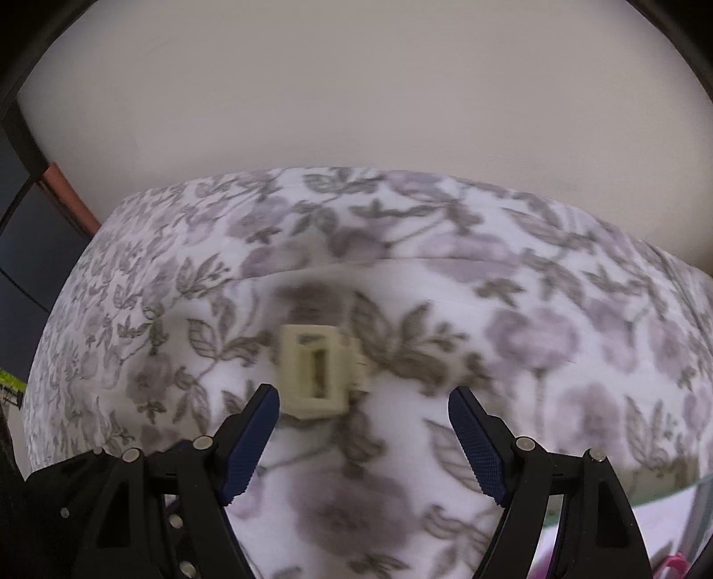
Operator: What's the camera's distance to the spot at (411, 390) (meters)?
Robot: 0.153 m.
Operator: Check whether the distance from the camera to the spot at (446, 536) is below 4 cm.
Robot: no
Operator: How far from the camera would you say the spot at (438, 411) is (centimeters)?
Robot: 14.5 cm from the camera.
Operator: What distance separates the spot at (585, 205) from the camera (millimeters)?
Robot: The camera is 199 mm from the spot at (585, 205).
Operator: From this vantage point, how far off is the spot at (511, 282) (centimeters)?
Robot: 17.3 cm.
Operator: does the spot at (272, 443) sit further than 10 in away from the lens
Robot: no
